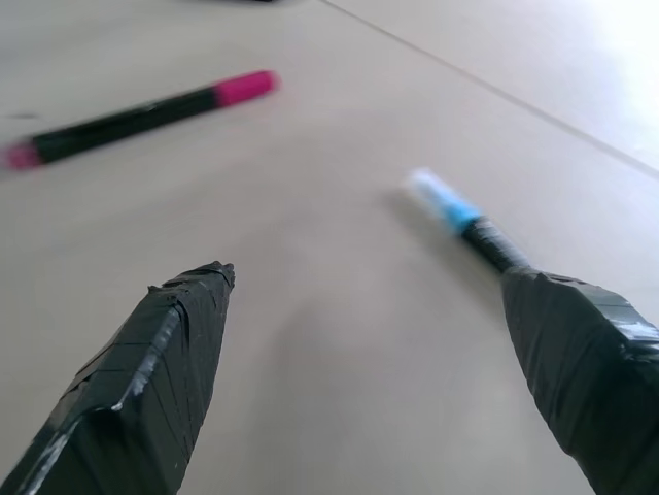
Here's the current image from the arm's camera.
[request] Which is the far one, the point at (516, 106) or the point at (425, 189)?
[reply] The point at (516, 106)
[request] Tell which is farther away: the point at (412, 240) or the point at (140, 330).
[reply] The point at (412, 240)
[request] I'm trying to figure out how much farther back the point at (208, 108) is than the point at (385, 288). Any idea, in m?
[reply] 0.067 m
[request] How far away does the point at (604, 321) sit from the point where this was shot, in m?
[reply] 0.065 m
[request] How distant is the point at (385, 288) from the point at (140, 330), in m?
[reply] 0.090 m
